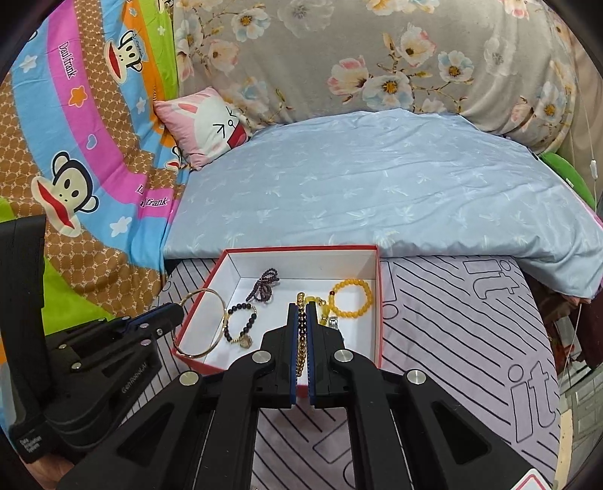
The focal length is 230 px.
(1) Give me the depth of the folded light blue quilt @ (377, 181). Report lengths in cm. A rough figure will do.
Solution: about 47 centimetres
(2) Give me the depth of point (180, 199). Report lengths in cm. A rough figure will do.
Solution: about 60 centimetres
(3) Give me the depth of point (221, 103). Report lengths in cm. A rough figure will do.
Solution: about 84 centimetres
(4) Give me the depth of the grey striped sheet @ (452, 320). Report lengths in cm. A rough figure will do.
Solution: about 25 centimetres
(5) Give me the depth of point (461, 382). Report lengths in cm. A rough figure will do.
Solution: about 19 centimetres
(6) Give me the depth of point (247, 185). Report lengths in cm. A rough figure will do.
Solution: about 57 centimetres
